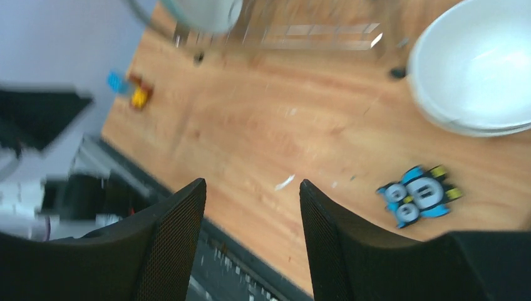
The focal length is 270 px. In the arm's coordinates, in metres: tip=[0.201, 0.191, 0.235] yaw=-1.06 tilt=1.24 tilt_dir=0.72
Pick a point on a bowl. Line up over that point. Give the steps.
Bowl: pixel (469, 64)
Going straight down, the gripper lands at: (353, 211)
Offset right in the image ≈ 0.134 m
Offset up in the image ≈ 0.125 m
Image right, in the arm's axes = (cos(yaw), sin(yaw)) = (cos(-1.06), sin(-1.06)) = (0.489, -0.872)
Image up, in the arm's axes = (-sin(yaw), cos(yaw)) = (0.872, 0.489)
Move = offset right × image right + offset up × image up = 0.134 × (0.489, -0.872) + 0.125 × (0.872, 0.489) = (0.175, -0.056) m
New position = tip + move = (0.201, 0.191) + (0.175, -0.056) = (0.376, 0.135) m
Distance to move = √(0.175² + (-0.056)²) = 0.184 m
Lined up before the move (within 0.02 m)? 0.184 ≥ 0.02, so no
